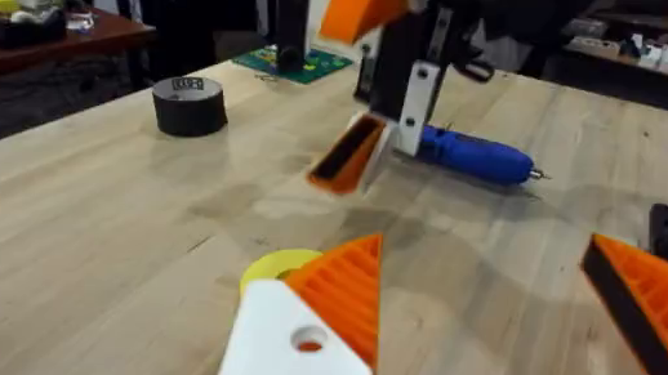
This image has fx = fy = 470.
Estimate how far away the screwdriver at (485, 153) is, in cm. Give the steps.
Actual span ~ 4.7 cm
Opposite edges: (478, 178), (490, 140)
Apparent span = sqrt((490 - 478)**2 + (178 - 140)**2) = 40 px
Depth = focal length * actual span / apparent span = 470 * 4.7 / 40 = 55.2 cm
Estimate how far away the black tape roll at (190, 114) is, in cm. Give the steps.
Actual span ~ 8.1 cm
Opposite edges: (156, 111), (224, 101)
Apparent span = sqrt((224 - 156)**2 + (111 - 101)**2) = 69 px
Depth = focal length * actual span / apparent span = 470 * 8.1 / 69 = 55.2 cm
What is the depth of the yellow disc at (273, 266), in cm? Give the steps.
Actual span ~ 6.5 cm
Opposite edges: (241, 279), (313, 251)
Apparent span = sqrt((313 - 241)**2 + (279 - 251)**2) = 77 px
Depth = focal length * actual span / apparent span = 470 * 6.5 / 77 = 39.7 cm
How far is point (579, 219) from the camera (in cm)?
52.0
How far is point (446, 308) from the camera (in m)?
0.390
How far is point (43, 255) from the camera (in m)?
0.392
